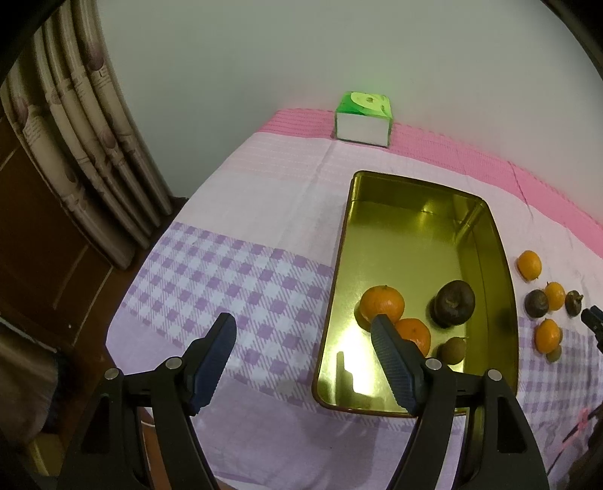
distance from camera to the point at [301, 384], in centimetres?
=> 17.3 centimetres
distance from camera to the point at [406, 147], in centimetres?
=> 36.1 centimetres
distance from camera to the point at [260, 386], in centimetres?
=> 17.3 centimetres
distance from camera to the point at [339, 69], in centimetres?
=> 36.2 centimetres
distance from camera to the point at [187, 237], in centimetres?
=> 26.8 centimetres
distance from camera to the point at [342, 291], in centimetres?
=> 21.7 centimetres
